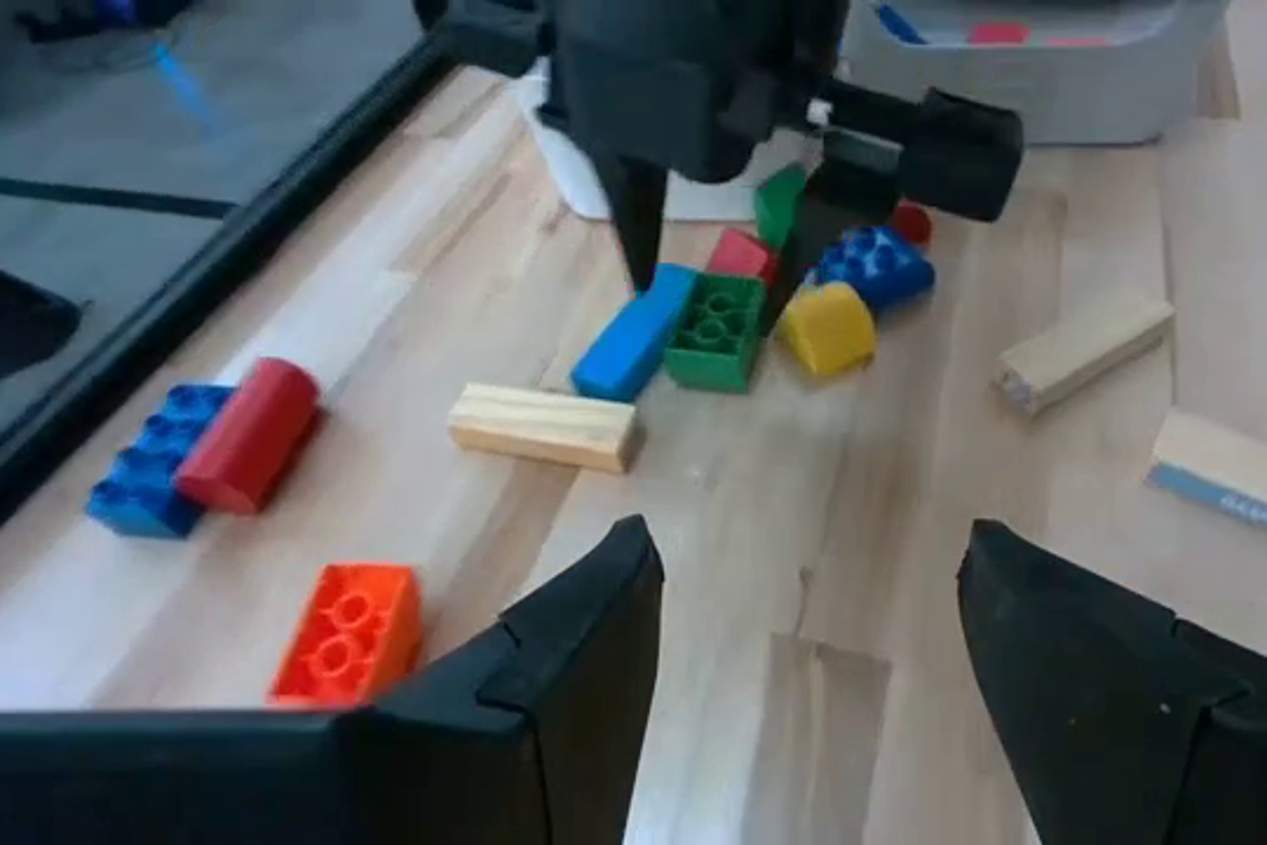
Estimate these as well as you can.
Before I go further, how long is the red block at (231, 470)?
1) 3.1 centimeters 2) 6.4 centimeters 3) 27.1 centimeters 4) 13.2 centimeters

2

